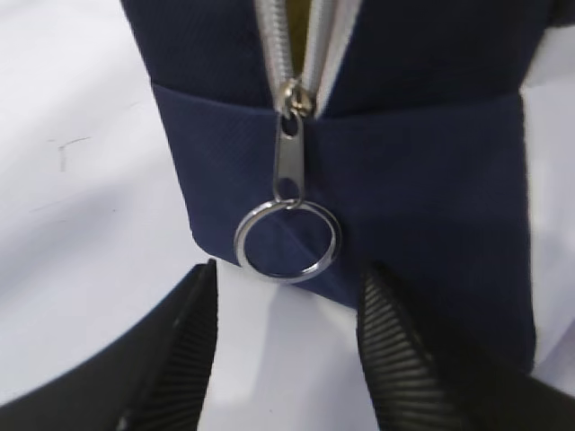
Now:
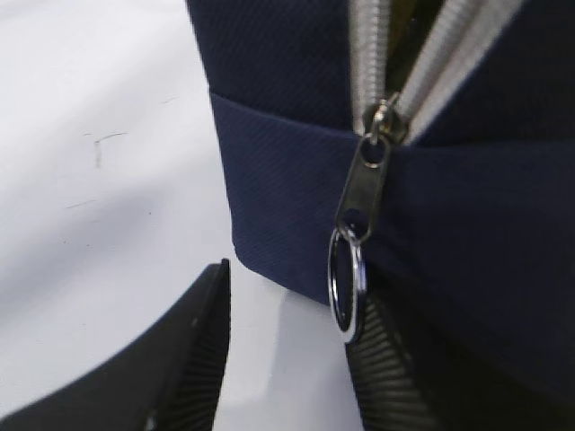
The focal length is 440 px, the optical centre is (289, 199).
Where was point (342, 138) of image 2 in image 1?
[264, 115]
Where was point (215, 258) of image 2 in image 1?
[177, 247]
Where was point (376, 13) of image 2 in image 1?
[274, 3]
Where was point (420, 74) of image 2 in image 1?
[313, 53]
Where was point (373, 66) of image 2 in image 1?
[279, 50]
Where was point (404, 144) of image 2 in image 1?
[315, 116]
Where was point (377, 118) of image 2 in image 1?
[287, 94]
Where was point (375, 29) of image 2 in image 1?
[275, 17]
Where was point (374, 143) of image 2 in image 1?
[288, 116]
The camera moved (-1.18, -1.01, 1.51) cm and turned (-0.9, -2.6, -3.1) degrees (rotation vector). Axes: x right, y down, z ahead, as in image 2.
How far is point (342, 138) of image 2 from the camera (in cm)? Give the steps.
Same point in image 1: (264, 115)
Lens distortion: small
Corrected for the turn = (264, 115) rotated by (0.9, 2.6, 3.1) degrees = (289, 107)
Parallax in x = 289 - 342 = -53 px
Pixels from centre = 289 - 289 = 0 px
Depth = (focal length * move right - pixels from centre * move ahead) / parallax = (440 * (-1.18) - 0 * 1.51) / (-53) = (-519.2 - 0) / (-53) = -519.2 / (-53) = 9.8 cm
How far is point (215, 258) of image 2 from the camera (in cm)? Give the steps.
Same point in image 1: (177, 247)
Lens distortion: small
Corrected for the turn = (177, 247) rotated by (0.9, 2.6, 3.1) degrees = (196, 234)
Parallax in y = 234 - 258 = -24 px
Pixels from centre = 234 - 199 = 35 px
Depth = (focal length * move down - pixels from centre * move ahead) / parallax = (440 * (-1.01) - 35 * 1.51) / (-24) = (-444.4 - 52.85) / (-24) = -497.25 / (-24) = 20.7 cm
